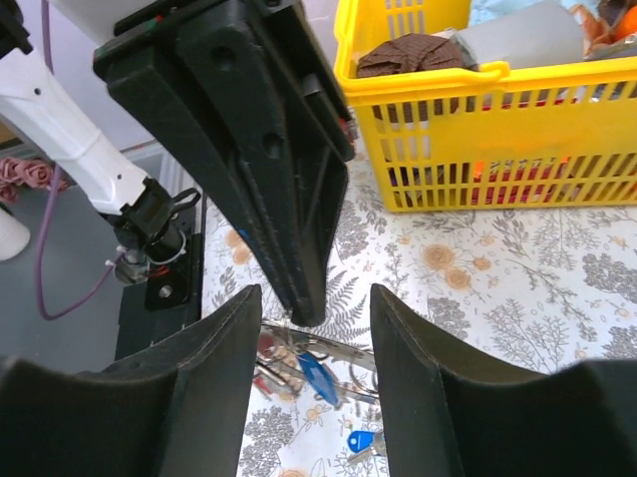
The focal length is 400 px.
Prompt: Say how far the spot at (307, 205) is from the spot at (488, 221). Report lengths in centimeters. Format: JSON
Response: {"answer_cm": 44.5}

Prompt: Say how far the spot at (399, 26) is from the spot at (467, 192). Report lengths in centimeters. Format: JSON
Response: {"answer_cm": 29.1}

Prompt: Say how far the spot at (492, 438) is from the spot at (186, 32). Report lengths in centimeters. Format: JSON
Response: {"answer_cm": 13.1}

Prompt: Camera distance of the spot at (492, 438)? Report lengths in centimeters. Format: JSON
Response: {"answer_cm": 5.2}

